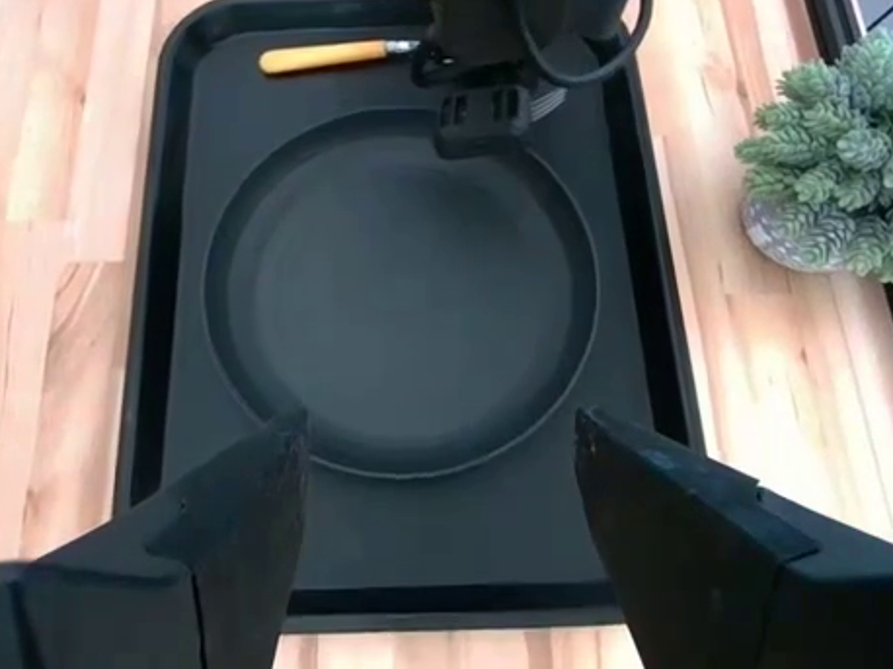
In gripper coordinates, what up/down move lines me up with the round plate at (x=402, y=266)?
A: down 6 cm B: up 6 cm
A
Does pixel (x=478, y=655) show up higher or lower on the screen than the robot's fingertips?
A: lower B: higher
A
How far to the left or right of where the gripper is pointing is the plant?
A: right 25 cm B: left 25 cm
A
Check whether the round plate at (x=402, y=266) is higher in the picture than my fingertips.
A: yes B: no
A
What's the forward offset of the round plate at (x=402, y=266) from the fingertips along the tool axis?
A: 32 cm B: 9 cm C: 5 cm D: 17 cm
A
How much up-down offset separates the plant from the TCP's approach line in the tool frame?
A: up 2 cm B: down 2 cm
A
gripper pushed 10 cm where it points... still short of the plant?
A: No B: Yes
B
